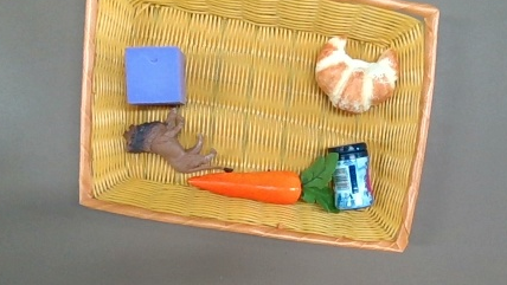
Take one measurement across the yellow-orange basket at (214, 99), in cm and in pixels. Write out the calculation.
True span ≈ 39.7 cm
Opposite edges: (82, 80), (427, 130)
Apparent span = √((427 − 82)² + (130 − 80)²) = 349 px
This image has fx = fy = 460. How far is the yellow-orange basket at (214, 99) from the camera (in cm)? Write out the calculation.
Depth = focal length × true span ÷ apparent span = 460 × 39.7 ÷ 349 = 52.3 cm
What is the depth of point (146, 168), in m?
0.589
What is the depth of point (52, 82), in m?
0.578
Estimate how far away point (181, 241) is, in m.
0.606
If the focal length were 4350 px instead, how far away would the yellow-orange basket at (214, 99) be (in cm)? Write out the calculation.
Depth = focal length × true span ÷ apparent span = 4350 × 39.7 ÷ 349 = 494.8 cm
